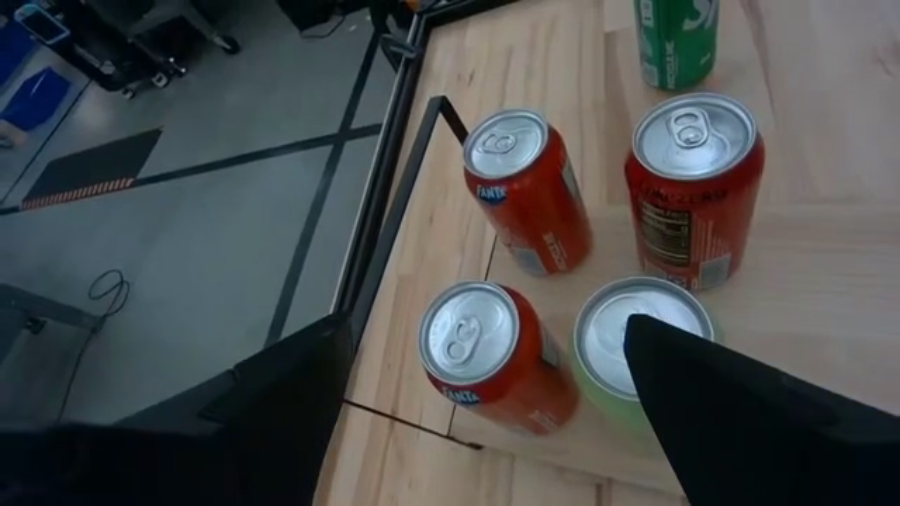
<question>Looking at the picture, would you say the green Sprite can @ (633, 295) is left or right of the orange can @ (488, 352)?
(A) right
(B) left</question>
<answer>A</answer>
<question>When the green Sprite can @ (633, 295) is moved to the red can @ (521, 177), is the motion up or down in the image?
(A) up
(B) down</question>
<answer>A</answer>
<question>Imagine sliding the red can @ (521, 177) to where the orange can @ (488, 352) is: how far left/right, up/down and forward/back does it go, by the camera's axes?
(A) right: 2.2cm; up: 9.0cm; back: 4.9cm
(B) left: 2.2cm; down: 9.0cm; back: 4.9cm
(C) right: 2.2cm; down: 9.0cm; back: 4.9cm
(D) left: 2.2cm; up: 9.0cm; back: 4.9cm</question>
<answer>B</answer>
